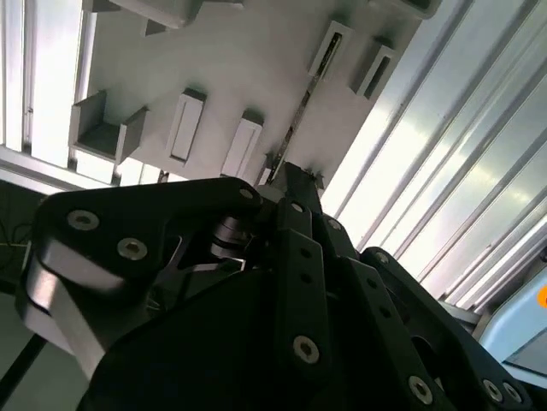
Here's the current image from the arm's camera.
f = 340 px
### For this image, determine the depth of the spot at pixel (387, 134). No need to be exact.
28 cm

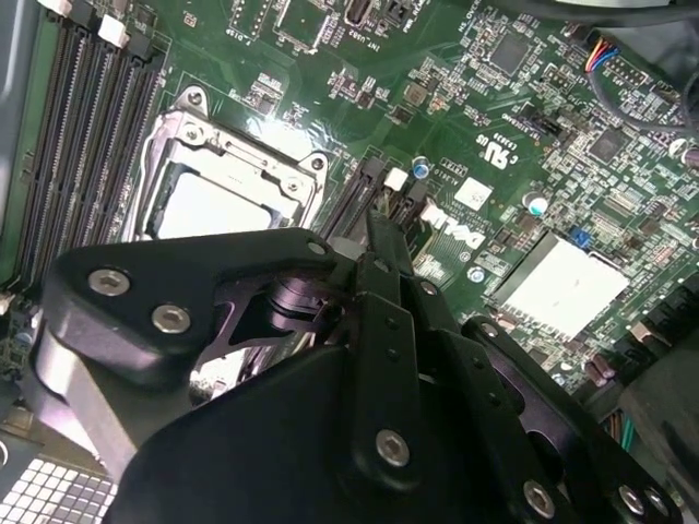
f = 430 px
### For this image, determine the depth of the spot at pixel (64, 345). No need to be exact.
7 cm

